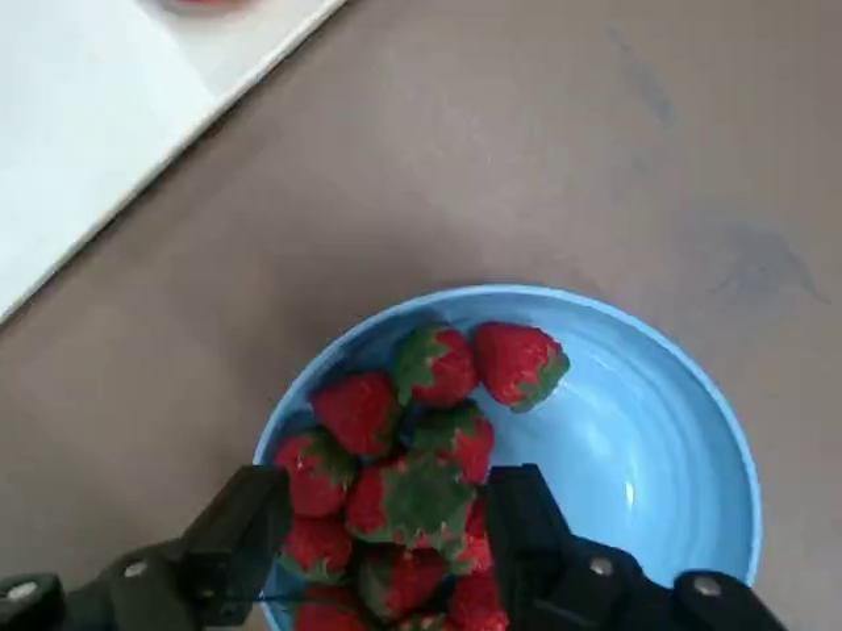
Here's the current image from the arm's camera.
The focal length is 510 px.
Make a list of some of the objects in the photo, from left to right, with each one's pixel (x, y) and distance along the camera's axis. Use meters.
1. white tray: [99, 96]; 0.197 m
2. red strawberry: [317, 551]; 0.193 m
3. red strawberry: [321, 473]; 0.186 m
4. red strawberry: [362, 410]; 0.185 m
5. red strawberry: [392, 583]; 0.195 m
6. red strawberry: [413, 500]; 0.166 m
7. red strawberry: [433, 364]; 0.177 m
8. red strawberry: [462, 434]; 0.184 m
9. red strawberry: [471, 552]; 0.187 m
10. red strawberry: [475, 605]; 0.199 m
11. red strawberry: [519, 366]; 0.179 m
12. blue bowl: [640, 451]; 0.210 m

